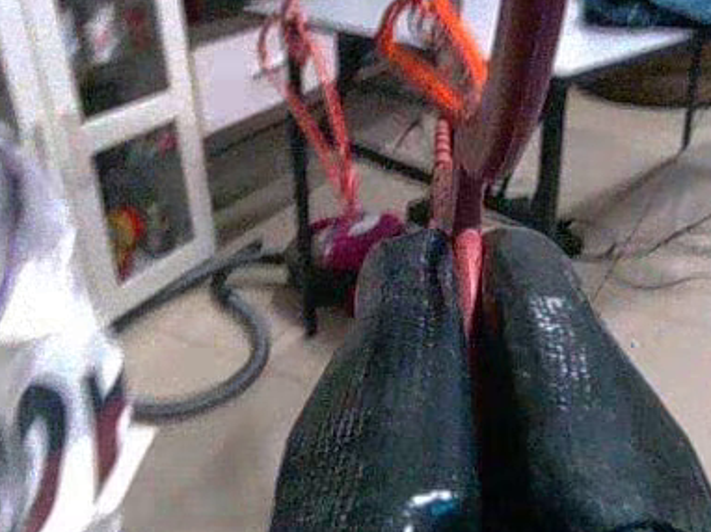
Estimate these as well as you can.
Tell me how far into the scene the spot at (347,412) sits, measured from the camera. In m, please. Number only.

0.066

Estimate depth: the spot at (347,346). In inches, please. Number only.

3.0

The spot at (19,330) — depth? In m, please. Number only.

0.399

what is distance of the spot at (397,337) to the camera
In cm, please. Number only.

7.2

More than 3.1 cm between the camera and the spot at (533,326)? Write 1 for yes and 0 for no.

1

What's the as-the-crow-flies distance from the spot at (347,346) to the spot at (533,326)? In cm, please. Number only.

1.8

